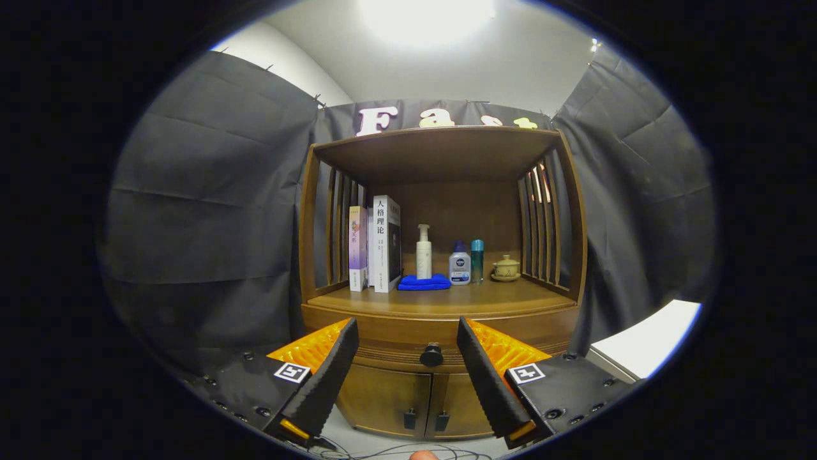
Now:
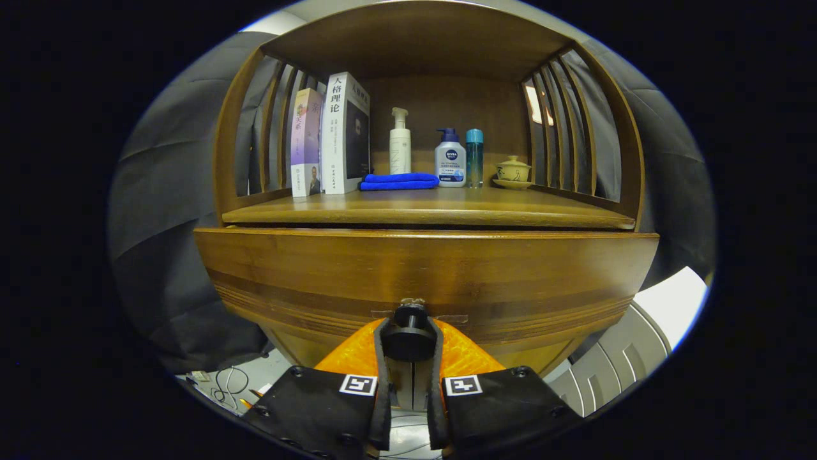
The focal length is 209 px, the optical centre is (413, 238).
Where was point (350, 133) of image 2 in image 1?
[390, 247]
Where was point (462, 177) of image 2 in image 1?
[467, 278]
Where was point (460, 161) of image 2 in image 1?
[466, 266]
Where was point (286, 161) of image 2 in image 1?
[343, 261]
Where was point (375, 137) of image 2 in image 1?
[404, 240]
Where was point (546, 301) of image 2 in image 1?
hidden
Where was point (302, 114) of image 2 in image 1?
[356, 230]
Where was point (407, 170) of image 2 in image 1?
[429, 273]
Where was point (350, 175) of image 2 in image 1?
[390, 278]
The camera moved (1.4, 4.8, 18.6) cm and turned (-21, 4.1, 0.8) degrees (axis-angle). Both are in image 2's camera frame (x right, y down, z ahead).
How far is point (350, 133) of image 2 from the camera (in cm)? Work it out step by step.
Match in image 1: (390, 247)
Lens distortion: too large to triangulate
Estimated depth: about 30.9 cm
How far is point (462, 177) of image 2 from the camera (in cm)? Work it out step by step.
Match in image 1: (467, 278)
Lens distortion: too large to triangulate
Estimated depth: about 38.6 cm
